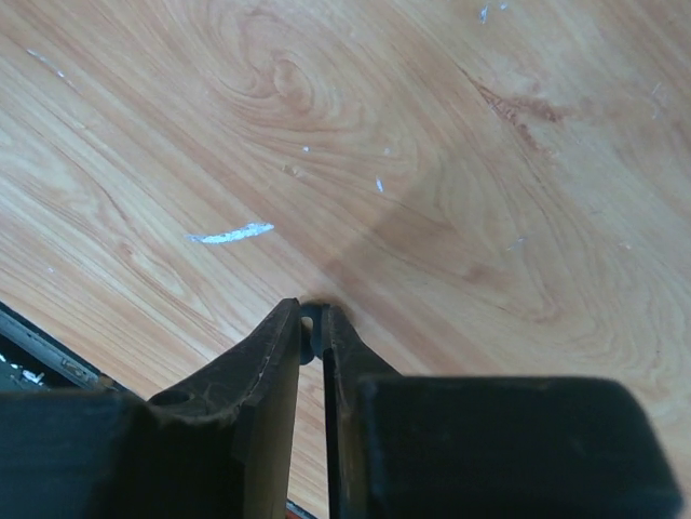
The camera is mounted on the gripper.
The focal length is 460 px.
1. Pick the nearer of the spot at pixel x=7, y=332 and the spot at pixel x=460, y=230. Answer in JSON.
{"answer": "spot at pixel x=460, y=230"}
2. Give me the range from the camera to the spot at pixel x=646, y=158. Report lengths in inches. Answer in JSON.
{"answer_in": 5}
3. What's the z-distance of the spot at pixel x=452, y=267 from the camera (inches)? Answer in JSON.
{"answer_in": 6}
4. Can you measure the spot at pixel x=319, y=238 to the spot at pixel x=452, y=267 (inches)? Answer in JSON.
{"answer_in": 2}
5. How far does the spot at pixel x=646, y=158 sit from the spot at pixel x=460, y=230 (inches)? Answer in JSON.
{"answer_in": 2}
